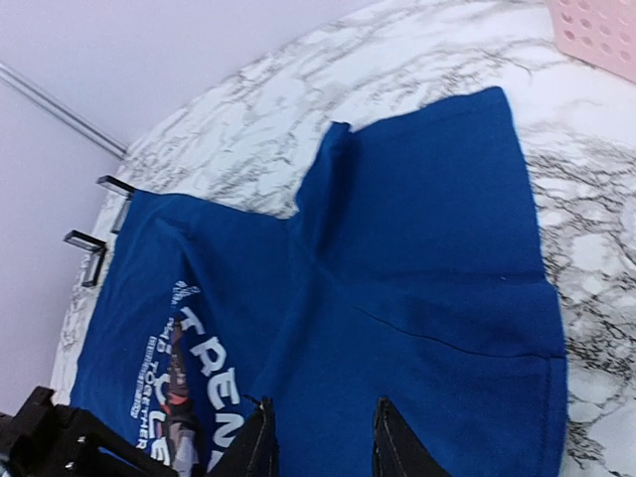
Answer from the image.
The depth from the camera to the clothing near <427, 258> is 7 inches.
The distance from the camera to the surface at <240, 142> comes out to 15 inches.
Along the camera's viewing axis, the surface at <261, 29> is 17 inches out.
